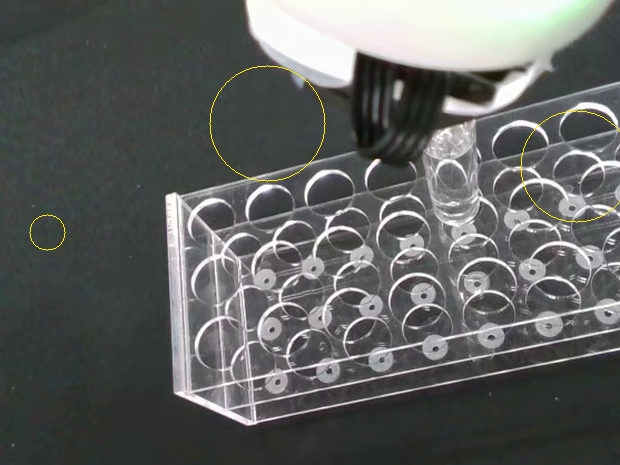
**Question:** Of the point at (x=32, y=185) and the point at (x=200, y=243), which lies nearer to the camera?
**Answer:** The point at (x=200, y=243)

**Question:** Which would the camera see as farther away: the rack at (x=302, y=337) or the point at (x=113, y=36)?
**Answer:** The point at (x=113, y=36)

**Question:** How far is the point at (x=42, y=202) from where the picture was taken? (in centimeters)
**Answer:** Roughly 37.5 centimeters

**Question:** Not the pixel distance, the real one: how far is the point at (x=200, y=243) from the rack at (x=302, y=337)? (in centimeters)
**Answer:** Roughly 6.6 centimeters

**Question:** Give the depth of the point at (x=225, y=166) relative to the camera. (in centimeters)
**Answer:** Roughly 35.4 centimeters

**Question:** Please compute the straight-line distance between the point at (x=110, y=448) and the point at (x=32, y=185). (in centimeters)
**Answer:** Roughly 15.5 centimeters

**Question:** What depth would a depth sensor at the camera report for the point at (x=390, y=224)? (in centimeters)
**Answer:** Roughly 31.2 centimeters

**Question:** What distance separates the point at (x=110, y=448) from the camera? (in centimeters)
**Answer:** Roughly 31.0 centimeters

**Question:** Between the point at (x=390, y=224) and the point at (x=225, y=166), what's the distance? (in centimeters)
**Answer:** Roughly 9.6 centimeters

